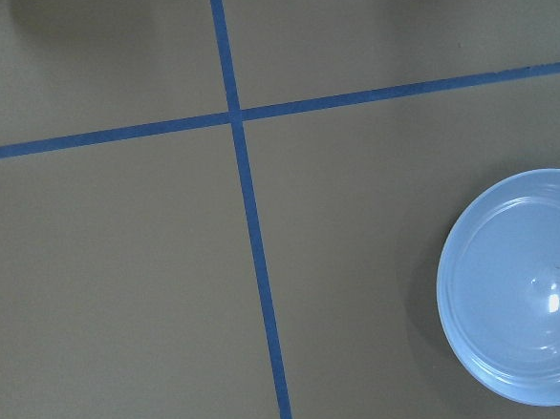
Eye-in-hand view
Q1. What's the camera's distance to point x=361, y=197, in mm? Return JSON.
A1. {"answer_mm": 392}

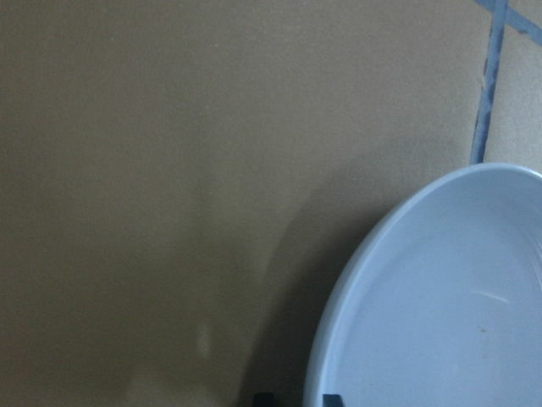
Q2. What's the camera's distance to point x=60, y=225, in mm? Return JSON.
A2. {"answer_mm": 123}

